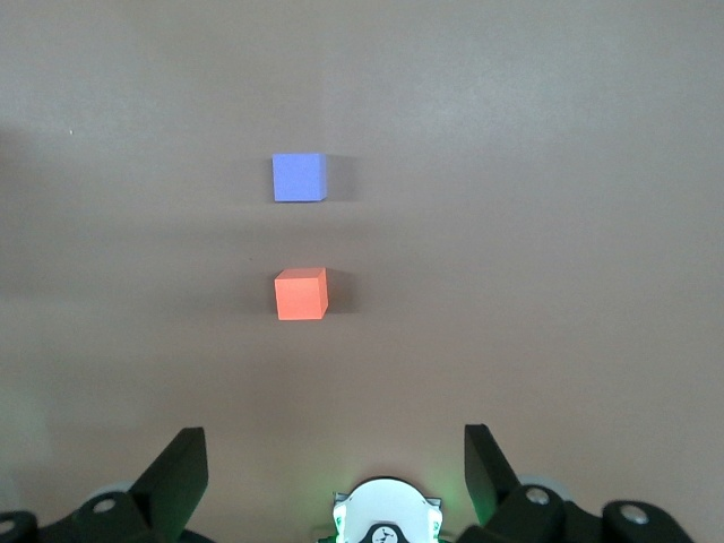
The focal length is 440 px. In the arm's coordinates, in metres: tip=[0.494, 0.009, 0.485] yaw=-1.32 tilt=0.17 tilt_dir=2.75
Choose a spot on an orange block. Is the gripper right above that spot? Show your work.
Orange block: pixel (300, 287)
Spot straight below the gripper: (388, 230)
Error right in the image: about -0.118 m
Error up in the image: about -0.071 m
Image right, in the arm's axes = (cos(yaw), sin(yaw)) = (cos(-1.32), sin(-1.32)) = (0.248, -0.969)
Image up, in the arm's axes = (-sin(yaw), cos(yaw)) = (0.969, 0.248)
Move = error right * image right + error up * image up = -0.118 * (0.248, -0.969) + (-0.071) * (0.969, 0.248) = (-0.098, 0.097) m
New position = tip + move = (0.494, 0.009) + (-0.098, 0.097) = (0.396, 0.106) m
Length of the move = sqrt((-0.098)^2 + 0.097^2) = 0.138 m
Lined up (within 0.02 m)? 0.138 >= 0.02, so no
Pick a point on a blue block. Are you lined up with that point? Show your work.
Blue block: pixel (300, 172)
Spot straight below the gripper: (388, 230)
Error right in the image: about -0.111 m
Error up in the image: about 0.084 m
Image right, in the arm's axes = (cos(yaw), sin(yaw)) = (cos(-1.32), sin(-1.32)) = (0.248, -0.969)
Image up, in the arm's axes = (-sin(yaw), cos(yaw)) = (0.969, 0.248)
Move = error right * image right + error up * image up = -0.111 * (0.248, -0.969) + 0.084 * (0.969, 0.248) = (0.054, 0.128) m
New position = tip + move = (0.494, 0.009) + (0.054, 0.128) = (0.548, 0.137) m
Length of the move = sqrt(0.054^2 + 0.128^2) = 0.139 m
Lined up (within 0.02 m)? 0.139 >= 0.02, so no
